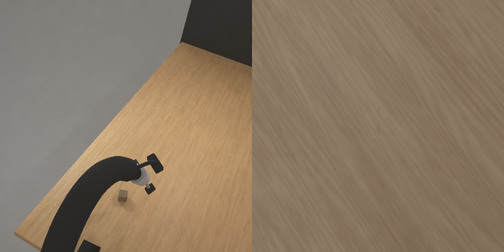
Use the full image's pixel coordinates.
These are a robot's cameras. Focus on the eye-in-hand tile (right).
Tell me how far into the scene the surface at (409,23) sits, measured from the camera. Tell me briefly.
In camera coordinates, the surface at (409,23) has a depth of 0.273 m.
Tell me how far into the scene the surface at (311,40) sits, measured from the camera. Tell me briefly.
In camera coordinates, the surface at (311,40) has a depth of 0.277 m.
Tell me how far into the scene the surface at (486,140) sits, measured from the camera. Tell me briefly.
In camera coordinates, the surface at (486,140) has a depth of 0.243 m.
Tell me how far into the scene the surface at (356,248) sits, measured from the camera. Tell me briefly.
In camera coordinates, the surface at (356,248) has a depth of 0.231 m.
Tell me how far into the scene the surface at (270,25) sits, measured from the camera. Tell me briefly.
In camera coordinates, the surface at (270,25) has a depth of 0.284 m.
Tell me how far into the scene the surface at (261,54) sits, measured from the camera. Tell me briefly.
In camera coordinates, the surface at (261,54) has a depth of 0.277 m.
